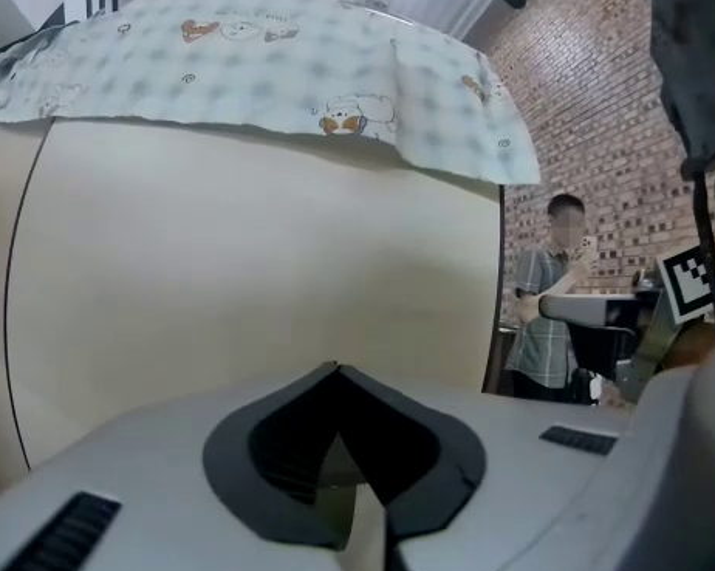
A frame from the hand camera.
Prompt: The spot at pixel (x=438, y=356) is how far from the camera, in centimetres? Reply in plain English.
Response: Relative to the camera, the spot at pixel (x=438, y=356) sits at a depth of 34.8cm.

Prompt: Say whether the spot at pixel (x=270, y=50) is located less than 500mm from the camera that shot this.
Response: yes

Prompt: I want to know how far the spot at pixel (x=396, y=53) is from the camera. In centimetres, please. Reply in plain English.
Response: From the lens, the spot at pixel (x=396, y=53) is about 30.4cm away.

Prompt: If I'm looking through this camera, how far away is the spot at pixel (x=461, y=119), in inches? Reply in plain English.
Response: The spot at pixel (x=461, y=119) sits 13.2in from the camera.

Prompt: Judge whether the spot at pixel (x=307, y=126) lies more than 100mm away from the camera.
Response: yes

